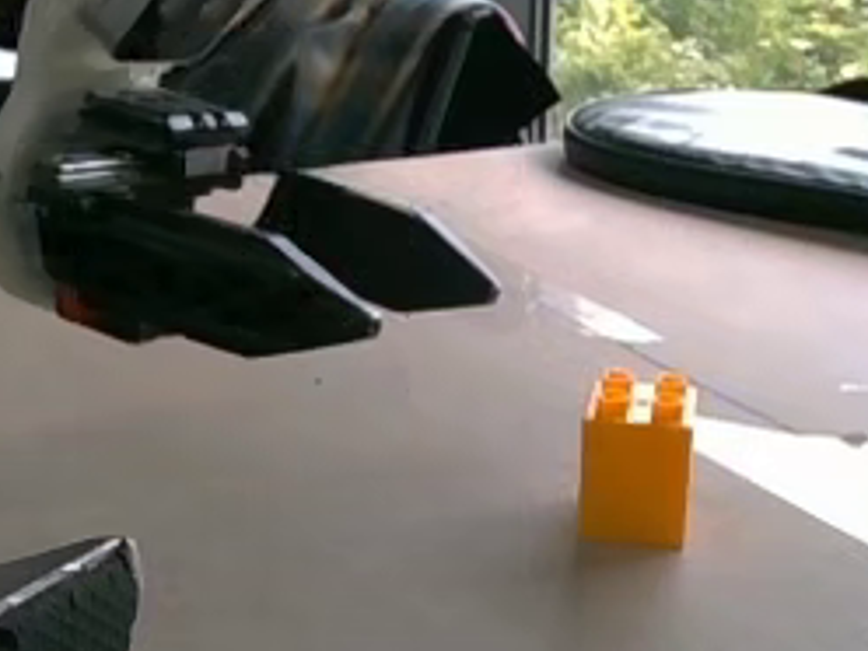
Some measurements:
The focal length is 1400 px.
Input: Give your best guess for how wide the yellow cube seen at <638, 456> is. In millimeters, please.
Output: 30 millimeters
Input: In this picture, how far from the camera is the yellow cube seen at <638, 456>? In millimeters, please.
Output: 388 millimeters
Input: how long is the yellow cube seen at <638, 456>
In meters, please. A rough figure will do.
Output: 0.05 meters
